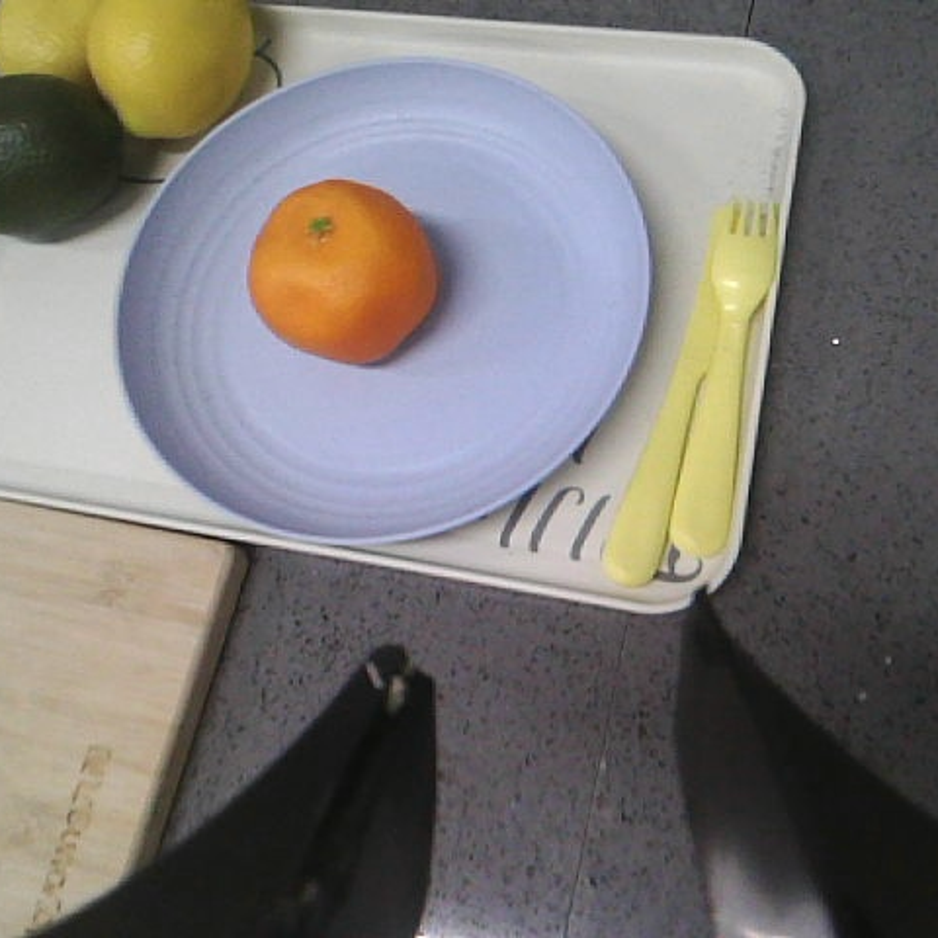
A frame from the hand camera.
Q: quick check: the plate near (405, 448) left or right of the tool tip
A: left
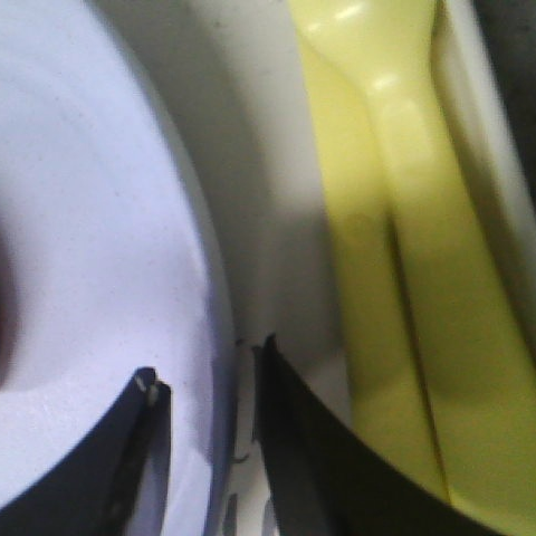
Q: quick check: the pale yellow utensil near (496, 429) left or right of the tool tip
A: right
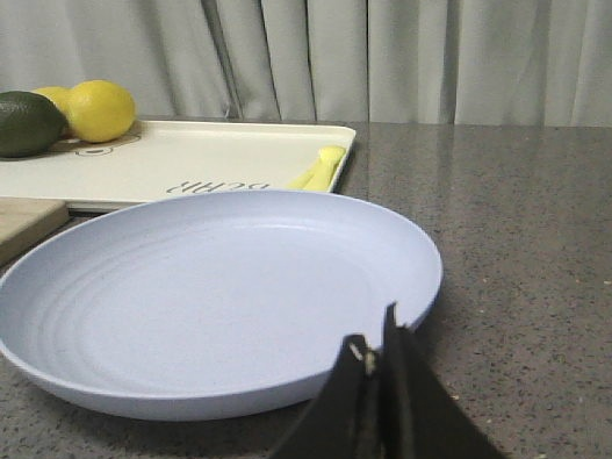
Q: quick check: the plate near (202, 307) left or right of the tool tip
A: left
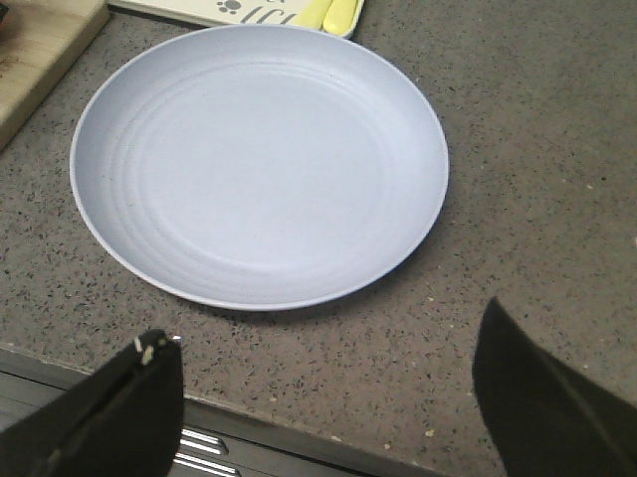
Q: quick check: the plate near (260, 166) left or right of the tool tip
A: left
